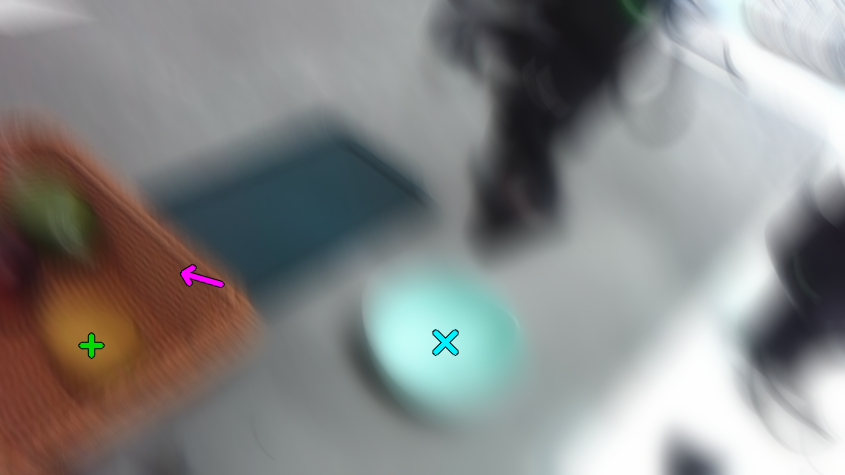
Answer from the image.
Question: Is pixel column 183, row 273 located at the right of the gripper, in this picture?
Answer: no

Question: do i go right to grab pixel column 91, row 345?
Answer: no

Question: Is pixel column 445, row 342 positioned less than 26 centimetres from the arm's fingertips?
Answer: no

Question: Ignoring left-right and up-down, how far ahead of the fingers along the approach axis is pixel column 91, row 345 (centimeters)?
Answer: about 27.9 centimetres

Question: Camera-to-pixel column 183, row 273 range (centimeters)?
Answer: about 47.3 centimetres

